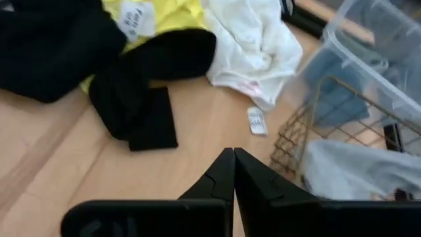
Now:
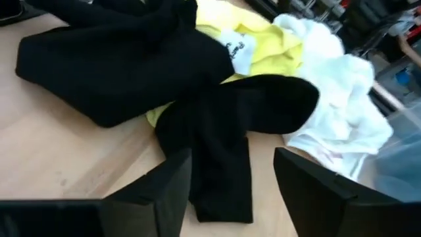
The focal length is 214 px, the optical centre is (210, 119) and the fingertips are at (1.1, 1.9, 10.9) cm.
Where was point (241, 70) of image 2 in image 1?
[147, 33]
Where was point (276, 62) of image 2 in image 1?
[178, 17]
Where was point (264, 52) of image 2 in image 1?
[164, 12]
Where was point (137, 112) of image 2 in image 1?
[69, 86]
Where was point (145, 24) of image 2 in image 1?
[47, 17]
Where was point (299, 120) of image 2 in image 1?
[205, 62]
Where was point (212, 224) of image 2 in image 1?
[144, 152]
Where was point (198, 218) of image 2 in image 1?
[131, 149]
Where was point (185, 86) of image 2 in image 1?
[92, 59]
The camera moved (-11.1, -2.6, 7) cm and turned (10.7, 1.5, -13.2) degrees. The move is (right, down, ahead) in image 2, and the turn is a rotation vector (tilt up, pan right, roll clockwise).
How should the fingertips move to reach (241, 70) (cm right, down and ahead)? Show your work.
In image 1: (147, 33)
Lens distortion: small
With the camera's turn undone = (147, 33) rotated by (-10.7, -1.5, 13.2) degrees = (161, 64)
Shift in x = 161 − 241 = -80 px
Pixels from centre = 161 − 210 = -49 px
Depth = (focal length × move right − pixels from centre × move ahead) / shift = (214 × (-11.1) − (-49) × 7) / (-80) = (-2375.4 − (-343)) / (-80) = -2032.4 / (-80) = 25.4 cm
Right of the camera = (x − centre x) × depth / focal length = (241 − 210) × 25.4 / 214 = 3.7 cm
Down from the camera = (y − centre y) × depth / focal length = (70 − 119) × 25.4 / 214 = -5.8 cm
From the fingertips = (right, down, depth) − fingertips = (3.7, -5.8, 25.4) − (1.1, 1.9, 10.9) = (2.6, -7.7, 14.5) cm
Is that point where the fingertips would close? no
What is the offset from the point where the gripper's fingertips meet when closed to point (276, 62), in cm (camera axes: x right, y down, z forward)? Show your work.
In image 1: (178, 17)
Lens distortion: small
With the camera's turn undone = (178, 17) rotated by (-10.7, -1.5, 13.2) degrees = (193, 57)
Shift in x = 193 − 276 = -83 px
Pixels from centre = 193 − 210 = -17 px
Depth = (focal length × move right − pixels from centre × move ahead) / shift = (214 × (-11.1) − (-17) × 7) / (-83) = (-2375.4 − (-119)) / (-83) = -2256.4 / (-83) = 27.2 cm
Right of the camera = (x − centre x) × depth / focal length = (276 − 210) × 27.2 / 214 = 8.4 cm
Down from the camera = (y − centre y) × depth / focal length = (62 − 119) × 27.2 / 214 = -7.2 cm
From the fingertips = (right, down, depth) − fingertips = (8.4, -7.2, 27.2) − (1.1, 1.9, 10.9) = (7.3, -9.1, 16.3) cm
Is that point where the fingertips would close? no
